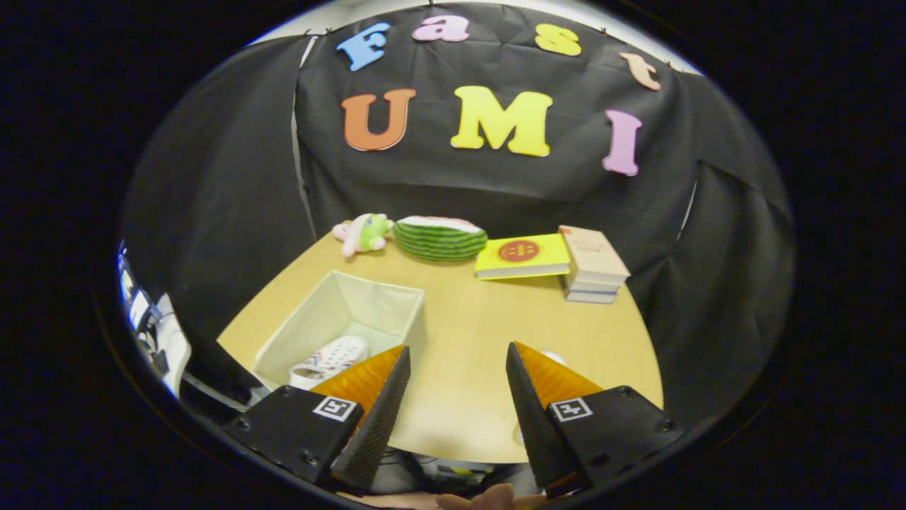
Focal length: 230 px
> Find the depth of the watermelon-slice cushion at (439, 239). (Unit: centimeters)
63.6 centimeters
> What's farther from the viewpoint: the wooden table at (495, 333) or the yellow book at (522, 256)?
The yellow book
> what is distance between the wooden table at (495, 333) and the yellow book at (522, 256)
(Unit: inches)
10.5 inches
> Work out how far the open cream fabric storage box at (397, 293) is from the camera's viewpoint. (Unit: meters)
0.361 meters
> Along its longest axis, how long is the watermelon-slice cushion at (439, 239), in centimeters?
27.9 centimeters
